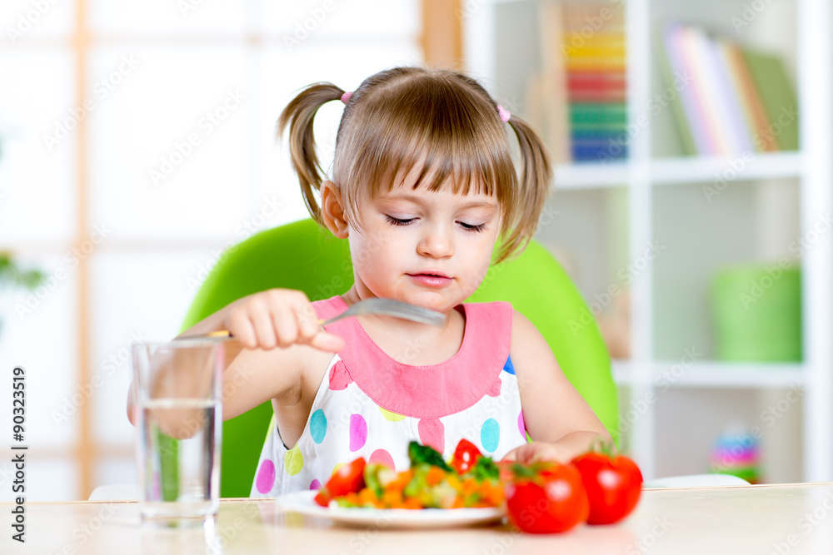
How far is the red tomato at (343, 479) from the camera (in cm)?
142.5
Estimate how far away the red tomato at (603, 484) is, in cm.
139.6
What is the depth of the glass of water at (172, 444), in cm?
136.1
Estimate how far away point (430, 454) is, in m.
1.422
